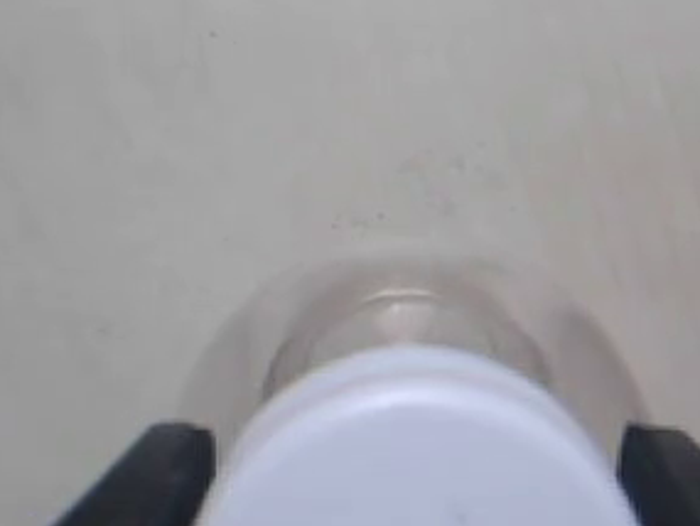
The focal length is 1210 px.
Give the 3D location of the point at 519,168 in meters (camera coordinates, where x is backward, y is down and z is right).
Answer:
(-0.243, -0.019, 0.034)

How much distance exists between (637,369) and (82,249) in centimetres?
11.4

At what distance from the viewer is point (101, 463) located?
0.810ft

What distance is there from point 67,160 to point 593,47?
4.29 inches

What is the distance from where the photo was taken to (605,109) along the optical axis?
24.2cm

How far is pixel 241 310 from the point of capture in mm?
246

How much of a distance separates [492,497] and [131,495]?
0.095 ft

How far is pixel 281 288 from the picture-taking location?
9.65 inches

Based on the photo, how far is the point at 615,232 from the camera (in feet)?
0.796

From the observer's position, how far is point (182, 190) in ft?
0.808

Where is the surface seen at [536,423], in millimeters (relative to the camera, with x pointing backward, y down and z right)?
(-86, 11, 13)

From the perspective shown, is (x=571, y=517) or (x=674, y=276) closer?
(x=571, y=517)

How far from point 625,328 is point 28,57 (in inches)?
5.21

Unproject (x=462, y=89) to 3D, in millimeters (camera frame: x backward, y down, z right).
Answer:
(-244, -35, 23)

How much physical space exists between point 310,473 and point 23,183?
0.177 meters

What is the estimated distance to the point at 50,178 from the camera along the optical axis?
247mm

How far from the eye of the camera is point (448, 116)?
24.4cm

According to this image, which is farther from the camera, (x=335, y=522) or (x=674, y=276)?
(x=674, y=276)

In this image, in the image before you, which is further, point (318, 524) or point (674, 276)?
point (674, 276)

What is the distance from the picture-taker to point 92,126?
24.7 centimetres

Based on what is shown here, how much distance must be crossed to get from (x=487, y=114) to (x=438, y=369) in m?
0.161
